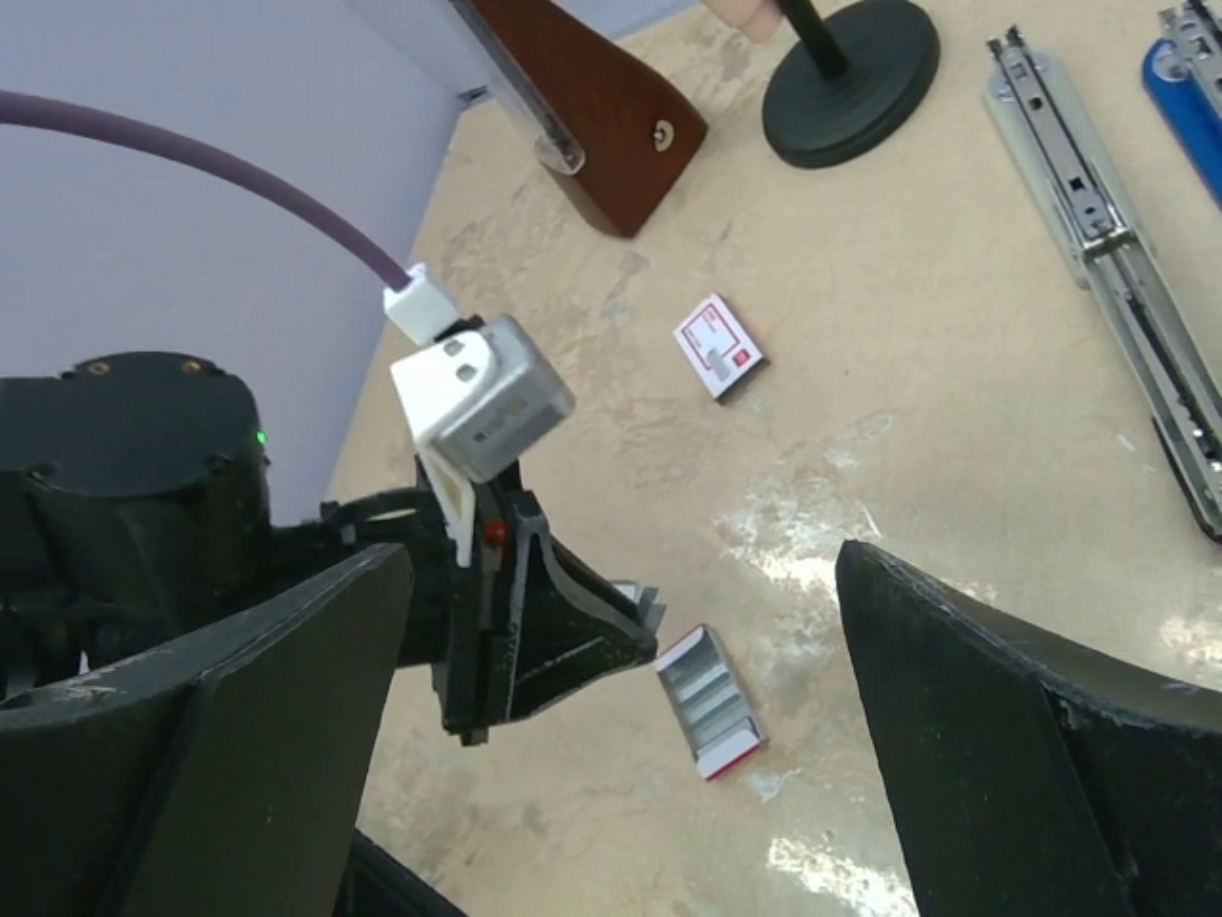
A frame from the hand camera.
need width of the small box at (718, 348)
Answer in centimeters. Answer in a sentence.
The breadth of the small box at (718, 348) is about 3.9 centimetres.
